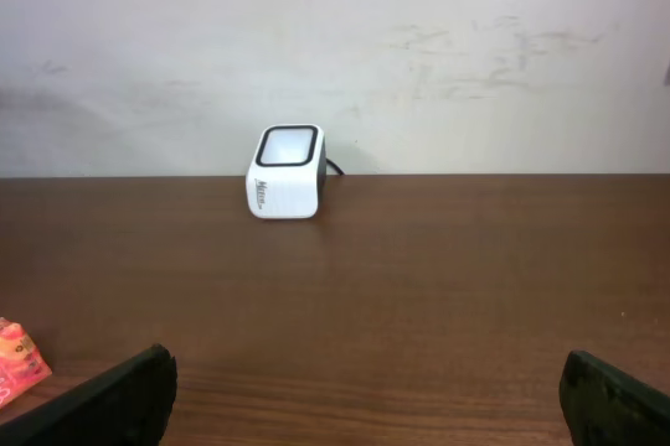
How far forward along the gripper's pointing direction does the red packet sit relative to the gripper's fingertips (centimetres)?

about 14.1 centimeters

How far to the side of the end effector does the red packet lie (centimetres)?

left by 25.4 centimeters

